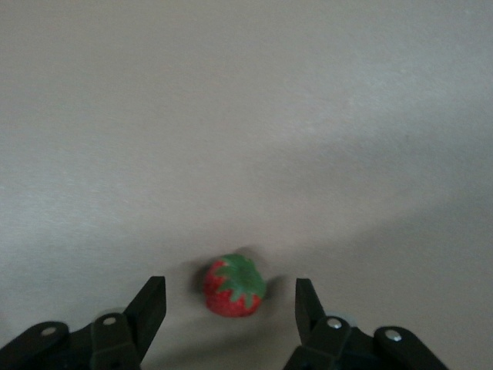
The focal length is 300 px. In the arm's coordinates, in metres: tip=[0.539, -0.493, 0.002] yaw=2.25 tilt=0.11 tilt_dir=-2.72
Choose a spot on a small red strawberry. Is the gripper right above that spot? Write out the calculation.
Small red strawberry: pixel (235, 287)
Spot straight below the gripper: (230, 301)
Gap right in the picture ≈ 0.003 m
Gap up in the picture ≈ 0.013 m
Picture right, in the arm's axes = (cos(yaw), sin(yaw)) = (cos(2.25), sin(2.25)) = (-0.628, 0.778)
Picture up, in the arm's axes = (-sin(yaw), cos(yaw)) = (-0.778, -0.628)
Move = gap right * picture right + gap up * picture up = 0.003 * (-0.628, 0.778) + 0.013 * (-0.778, -0.628) = (-0.012, -0.006) m
New position = tip + move = (0.539, -0.493) + (-0.012, -0.006) = (0.527, -0.499) m
Length of the move = sqrt((-0.012)^2 + (-0.006)^2) = 0.013 m
Lined up (within 0.02 m)? 0.013 < 0.02, so yes
